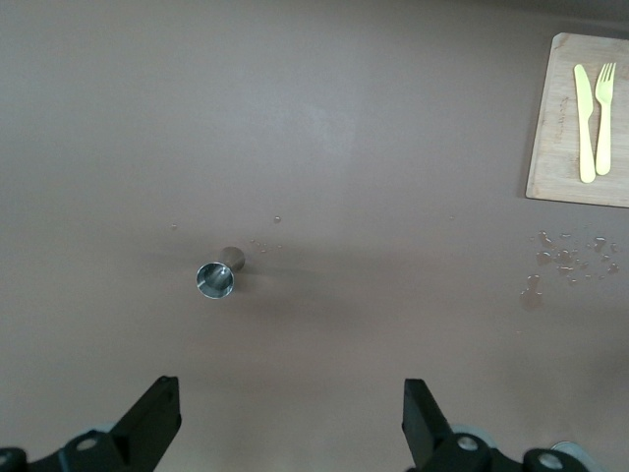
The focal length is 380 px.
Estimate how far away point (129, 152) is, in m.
0.551
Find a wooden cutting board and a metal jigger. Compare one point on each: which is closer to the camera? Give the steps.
Wooden cutting board: pixel (550, 147), depth ~ 56.3 cm
Metal jigger: pixel (217, 278), depth ~ 51.1 cm
Compare the depths: 51.1 < 56.3
Closer to the camera: metal jigger
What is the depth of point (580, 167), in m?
0.568
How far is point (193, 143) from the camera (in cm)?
55.3
